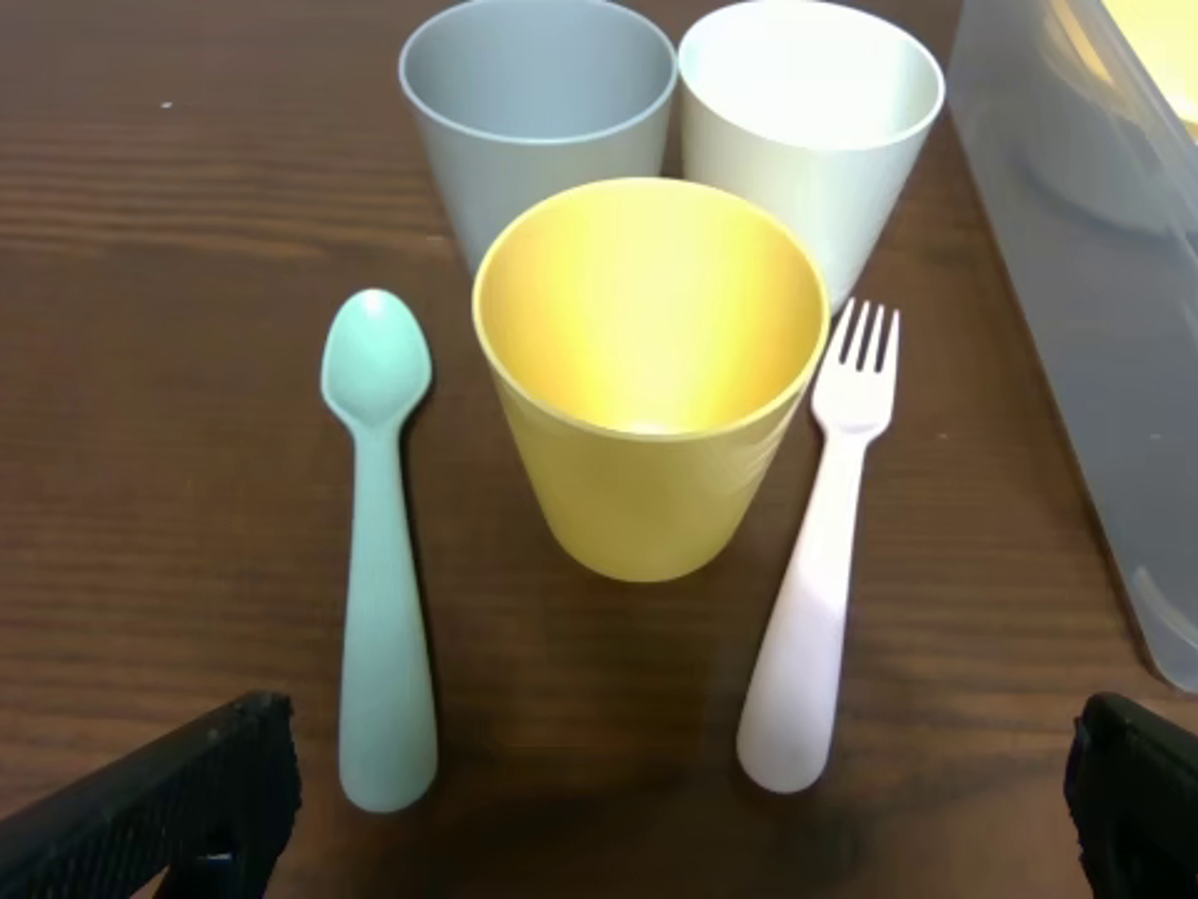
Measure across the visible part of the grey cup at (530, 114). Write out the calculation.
Physical size ≈ 7.3 cm
Opposite edges: (427, 152), (674, 63)
Apparent size = √((674 − 427)² + (152 − 63)²) = 263 px
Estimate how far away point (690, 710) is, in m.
0.204
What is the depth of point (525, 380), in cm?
19.3
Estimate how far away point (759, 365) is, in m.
0.204
